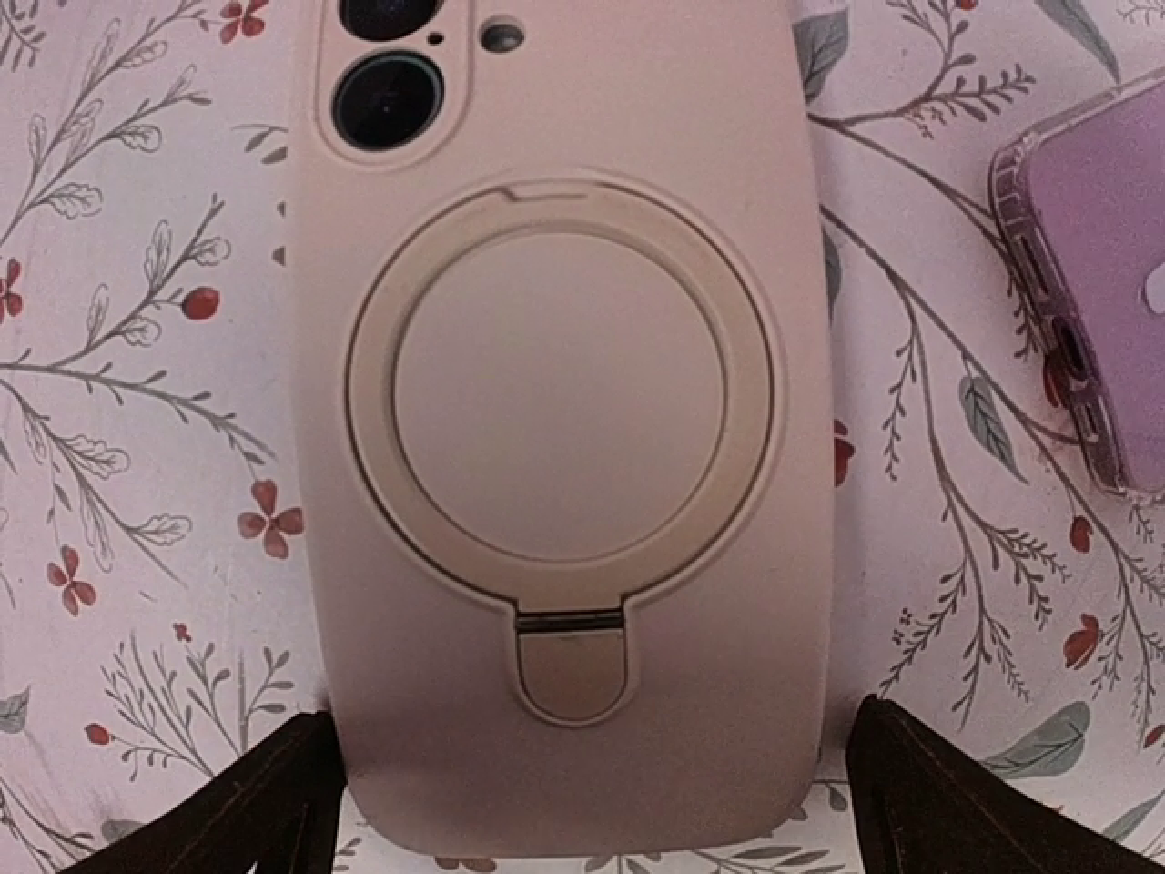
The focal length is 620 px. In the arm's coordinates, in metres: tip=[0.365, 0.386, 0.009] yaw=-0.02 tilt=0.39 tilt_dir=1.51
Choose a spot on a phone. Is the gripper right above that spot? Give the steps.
Phone: pixel (1078, 186)
Going straight down, the gripper lands at: (593, 751)
Gap right in the image ~ 0.088 m
Gap up in the image ~ 0.094 m
Image right, in the arm's axes = (cos(yaw), sin(yaw)) = (cos(-0.02), sin(-0.02)) = (1.000, -0.020)
Image up, in the arm's axes = (-sin(yaw), cos(yaw)) = (0.020, 1.000)
Move = gap right * image right + gap up * image up = 0.088 * (1.000, -0.020) + 0.094 * (0.020, 1.000) = (0.090, 0.092) m
New position = tip + move = (0.365, 0.386) + (0.090, 0.092) = (0.455, 0.478) m
Distance to move = sqrt(0.090**2 + 0.092**2) = 0.129 m
Lined up (within 0.02 m)? 0.129 >= 0.02, so no
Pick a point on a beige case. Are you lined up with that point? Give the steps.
Beige case: pixel (565, 345)
Going straight down, the gripper lands at: (593, 751)
Gap right in the image ~ -0.003 m
Gap up in the image ~ 0.064 m
Image right, in the arm's axes = (cos(yaw), sin(yaw)) = (cos(-0.02), sin(-0.02)) = (1.000, -0.020)
Image up, in the arm's axes = (-sin(yaw), cos(yaw)) = (0.020, 1.000)
Move = gap right * image right + gap up * image up = -0.003 * (1.000, -0.020) + 0.064 * (0.020, 1.000) = (-0.002, 0.064) m
New position = tip + move = (0.365, 0.386) + (-0.002, 0.064) = (0.363, 0.450) m
Distance to move = sqrt((-0.002)**2 + 0.064**2) = 0.064 m
Lined up (within 0.02 m)? 0.064 >= 0.02, so no
